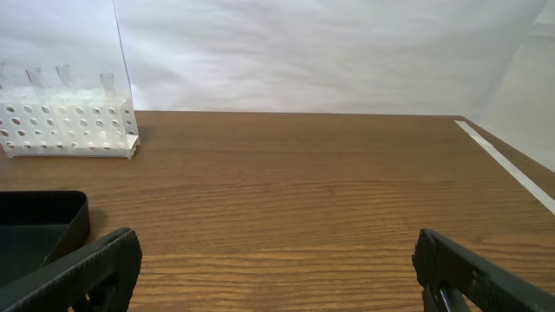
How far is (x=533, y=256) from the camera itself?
33.3 cm

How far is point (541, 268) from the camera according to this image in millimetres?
318

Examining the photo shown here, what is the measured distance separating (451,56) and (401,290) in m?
0.552

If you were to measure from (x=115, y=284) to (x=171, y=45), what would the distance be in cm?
54.1

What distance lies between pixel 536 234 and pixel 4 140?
0.734m

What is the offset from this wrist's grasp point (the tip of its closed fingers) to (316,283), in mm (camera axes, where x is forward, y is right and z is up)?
(183, 38, -95)

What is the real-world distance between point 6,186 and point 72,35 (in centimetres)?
29.6

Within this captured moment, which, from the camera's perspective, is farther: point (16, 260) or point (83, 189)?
point (83, 189)

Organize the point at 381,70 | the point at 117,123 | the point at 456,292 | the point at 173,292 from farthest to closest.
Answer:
the point at 381,70, the point at 117,123, the point at 173,292, the point at 456,292

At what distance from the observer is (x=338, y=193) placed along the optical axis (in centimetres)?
40.7

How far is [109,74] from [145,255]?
1.812 feet

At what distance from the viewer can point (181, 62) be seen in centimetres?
55.7

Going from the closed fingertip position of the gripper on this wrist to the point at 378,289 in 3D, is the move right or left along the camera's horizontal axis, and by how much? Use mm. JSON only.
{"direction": "right", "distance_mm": 100}

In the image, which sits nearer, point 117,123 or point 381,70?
point 117,123

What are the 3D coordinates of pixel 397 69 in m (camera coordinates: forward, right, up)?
(0.618, 0.263, 0.196)

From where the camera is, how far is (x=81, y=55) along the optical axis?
527 mm

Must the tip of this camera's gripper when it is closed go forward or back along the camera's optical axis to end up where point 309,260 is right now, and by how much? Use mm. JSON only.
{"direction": "forward", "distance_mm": 207}

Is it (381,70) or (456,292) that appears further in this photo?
(381,70)

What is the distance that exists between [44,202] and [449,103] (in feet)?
2.585

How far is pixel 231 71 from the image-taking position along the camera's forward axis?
1.896ft

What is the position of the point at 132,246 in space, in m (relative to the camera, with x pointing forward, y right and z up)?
(0.092, -0.047, -0.028)

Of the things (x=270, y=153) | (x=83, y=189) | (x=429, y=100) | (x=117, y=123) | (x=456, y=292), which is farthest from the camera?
(x=429, y=100)

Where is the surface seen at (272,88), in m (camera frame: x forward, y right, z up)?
(0.608, -0.011, 0.151)

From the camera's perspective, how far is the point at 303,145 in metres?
0.519

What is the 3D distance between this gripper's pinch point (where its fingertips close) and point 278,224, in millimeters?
254

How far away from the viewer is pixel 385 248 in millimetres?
327

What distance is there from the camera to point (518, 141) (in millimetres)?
615
